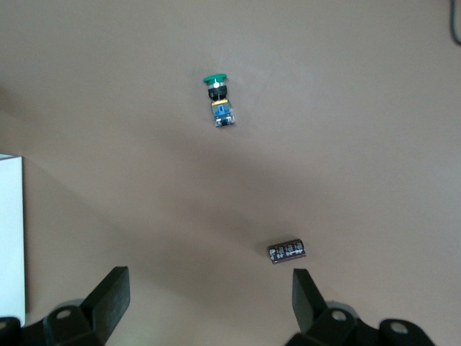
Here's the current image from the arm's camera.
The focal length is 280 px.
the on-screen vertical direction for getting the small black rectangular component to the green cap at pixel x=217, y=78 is up
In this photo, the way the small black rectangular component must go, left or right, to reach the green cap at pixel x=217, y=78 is left.
